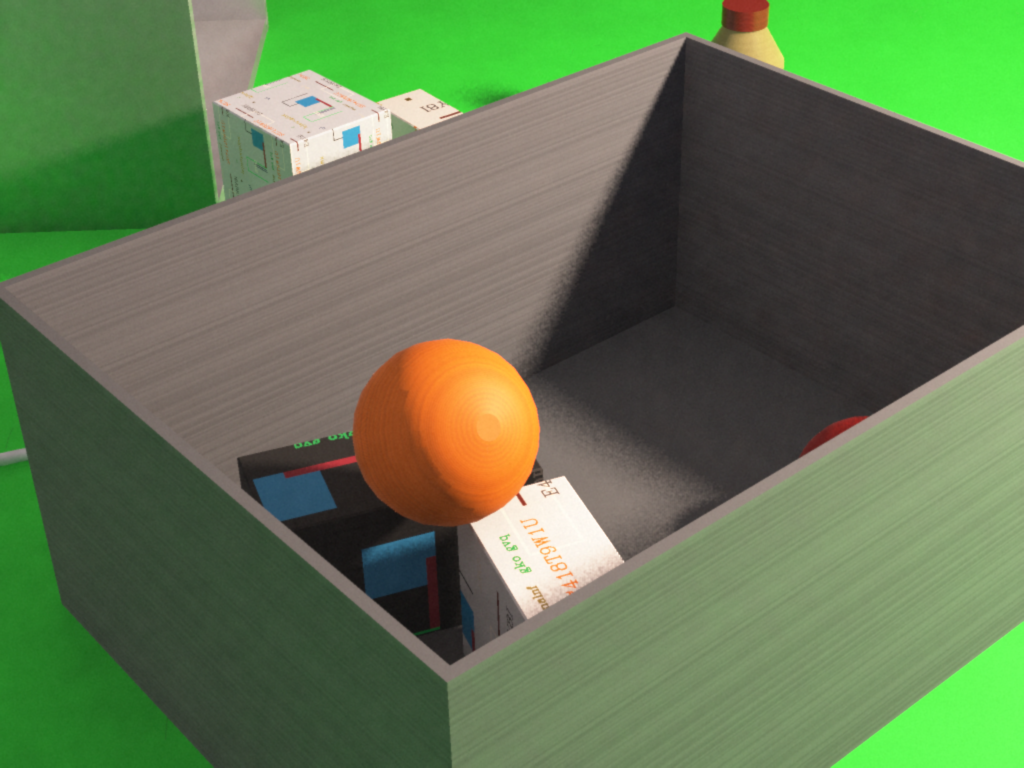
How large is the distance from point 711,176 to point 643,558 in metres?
0.421

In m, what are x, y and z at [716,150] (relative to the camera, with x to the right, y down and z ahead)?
(0.111, -0.126, 0.873)

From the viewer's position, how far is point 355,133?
0.901m

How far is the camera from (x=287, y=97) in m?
0.927

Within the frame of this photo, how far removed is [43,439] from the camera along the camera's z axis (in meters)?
0.672

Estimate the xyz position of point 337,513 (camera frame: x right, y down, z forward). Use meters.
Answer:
(-0.072, 0.054, 0.670)

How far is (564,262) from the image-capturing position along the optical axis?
2.854ft

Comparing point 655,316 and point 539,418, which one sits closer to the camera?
point 539,418

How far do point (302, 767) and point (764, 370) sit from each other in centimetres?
40.6

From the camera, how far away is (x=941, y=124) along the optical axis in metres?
1.157

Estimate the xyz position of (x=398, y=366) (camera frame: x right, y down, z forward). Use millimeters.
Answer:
(-44, -7, 621)

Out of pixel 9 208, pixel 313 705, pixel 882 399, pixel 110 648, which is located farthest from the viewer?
pixel 9 208

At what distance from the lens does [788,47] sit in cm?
128.1

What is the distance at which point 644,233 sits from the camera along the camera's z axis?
0.904 metres

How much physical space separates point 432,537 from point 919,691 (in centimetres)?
21.6

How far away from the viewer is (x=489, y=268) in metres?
0.833

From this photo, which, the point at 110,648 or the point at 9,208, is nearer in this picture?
the point at 110,648

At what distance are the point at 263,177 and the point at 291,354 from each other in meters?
0.180

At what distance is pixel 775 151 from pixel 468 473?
0.316m

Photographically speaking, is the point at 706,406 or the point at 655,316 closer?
the point at 706,406

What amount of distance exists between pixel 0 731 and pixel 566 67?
744mm

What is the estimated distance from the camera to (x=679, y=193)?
0.909 meters

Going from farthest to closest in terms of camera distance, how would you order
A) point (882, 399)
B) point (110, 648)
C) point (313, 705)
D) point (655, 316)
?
point (655, 316) → point (882, 399) → point (110, 648) → point (313, 705)
